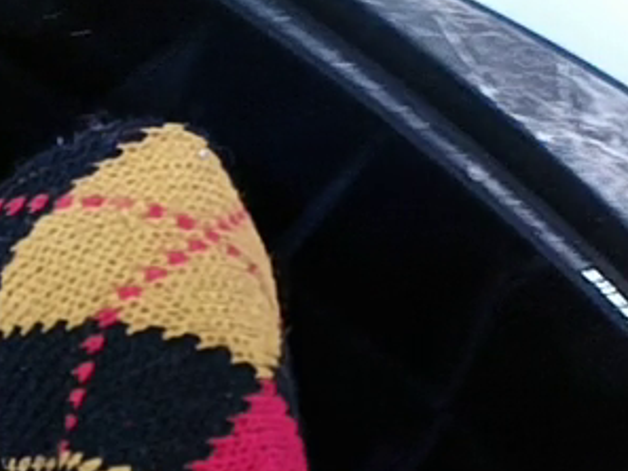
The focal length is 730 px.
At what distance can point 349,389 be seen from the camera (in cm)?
25.2

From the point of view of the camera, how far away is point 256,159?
286mm

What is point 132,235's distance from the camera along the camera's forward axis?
7.2 centimetres

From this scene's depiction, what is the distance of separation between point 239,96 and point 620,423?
0.212 metres

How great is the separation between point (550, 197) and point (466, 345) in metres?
0.069

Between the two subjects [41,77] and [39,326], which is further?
[41,77]

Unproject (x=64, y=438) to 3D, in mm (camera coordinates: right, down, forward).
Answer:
(-24, 20, 66)

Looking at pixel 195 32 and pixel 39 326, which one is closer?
pixel 39 326

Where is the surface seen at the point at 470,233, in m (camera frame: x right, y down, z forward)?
(0.064, -0.002, 0.294)

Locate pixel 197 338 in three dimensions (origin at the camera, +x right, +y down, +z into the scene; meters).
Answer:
(-0.011, 0.010, 0.070)

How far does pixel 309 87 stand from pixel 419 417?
0.446 ft

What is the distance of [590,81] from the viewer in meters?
0.483

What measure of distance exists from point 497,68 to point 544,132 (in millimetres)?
50

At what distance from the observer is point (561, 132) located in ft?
1.458

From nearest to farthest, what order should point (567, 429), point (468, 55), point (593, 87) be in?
point (567, 429), point (468, 55), point (593, 87)

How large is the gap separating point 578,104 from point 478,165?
0.715 ft

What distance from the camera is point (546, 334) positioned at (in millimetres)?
294

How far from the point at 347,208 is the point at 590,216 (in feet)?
0.331

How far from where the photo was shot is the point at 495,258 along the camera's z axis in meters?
0.294

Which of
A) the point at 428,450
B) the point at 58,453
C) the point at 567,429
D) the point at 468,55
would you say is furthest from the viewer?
the point at 468,55

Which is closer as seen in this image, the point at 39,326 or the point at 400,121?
the point at 39,326

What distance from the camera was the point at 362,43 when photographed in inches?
11.20

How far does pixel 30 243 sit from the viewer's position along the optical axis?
0.234 feet
